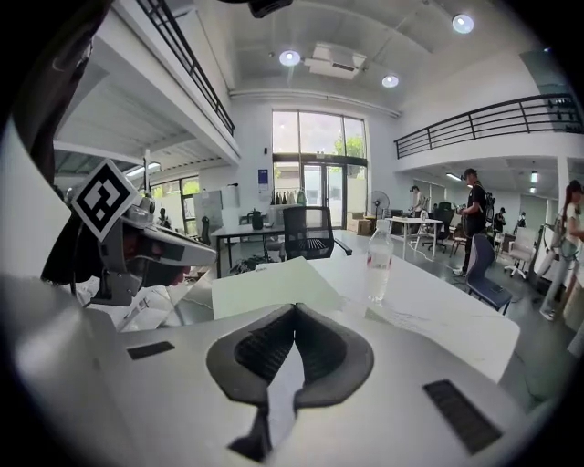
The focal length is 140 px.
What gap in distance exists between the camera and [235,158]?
3991mm

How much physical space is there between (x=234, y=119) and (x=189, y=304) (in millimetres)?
5681

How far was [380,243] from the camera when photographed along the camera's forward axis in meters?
0.320

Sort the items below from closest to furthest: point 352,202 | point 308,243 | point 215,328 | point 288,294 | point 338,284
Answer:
point 215,328
point 288,294
point 338,284
point 308,243
point 352,202

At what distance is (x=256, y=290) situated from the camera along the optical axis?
373 millimetres

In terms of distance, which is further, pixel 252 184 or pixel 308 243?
pixel 252 184

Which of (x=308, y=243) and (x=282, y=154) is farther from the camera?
(x=282, y=154)

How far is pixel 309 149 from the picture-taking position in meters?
4.597

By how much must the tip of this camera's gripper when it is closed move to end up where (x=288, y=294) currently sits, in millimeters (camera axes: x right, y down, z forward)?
(-7, 110, 262)

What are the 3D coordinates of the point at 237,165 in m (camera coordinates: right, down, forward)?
(-1.937, -2.439, 4.288)

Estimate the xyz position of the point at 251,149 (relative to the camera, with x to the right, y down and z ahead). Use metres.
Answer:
(-1.465, -3.009, 4.215)

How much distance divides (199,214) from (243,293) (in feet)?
16.168

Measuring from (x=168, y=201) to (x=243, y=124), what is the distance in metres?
4.228

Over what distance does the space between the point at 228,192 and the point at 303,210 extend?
3.819 meters

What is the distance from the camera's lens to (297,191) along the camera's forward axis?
4.695 meters

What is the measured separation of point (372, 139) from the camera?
4465mm

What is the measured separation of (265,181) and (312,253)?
390.5 centimetres

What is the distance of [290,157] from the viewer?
4551mm

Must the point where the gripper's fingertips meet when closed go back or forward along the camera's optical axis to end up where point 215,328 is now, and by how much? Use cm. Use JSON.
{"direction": "back", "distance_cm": 3.7}

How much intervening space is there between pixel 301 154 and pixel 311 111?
1.921 m

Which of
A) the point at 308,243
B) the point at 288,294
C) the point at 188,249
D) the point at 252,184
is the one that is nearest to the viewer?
the point at 188,249

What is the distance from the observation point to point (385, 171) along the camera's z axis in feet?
15.599

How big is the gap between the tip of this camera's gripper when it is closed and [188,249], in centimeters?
14.3

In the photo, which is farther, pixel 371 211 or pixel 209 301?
pixel 371 211

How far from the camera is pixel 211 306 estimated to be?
1462mm

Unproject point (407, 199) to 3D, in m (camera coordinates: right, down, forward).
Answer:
(5.033, -1.630, 5.014)

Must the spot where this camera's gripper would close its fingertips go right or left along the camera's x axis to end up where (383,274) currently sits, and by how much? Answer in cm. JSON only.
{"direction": "right", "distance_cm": 24.3}
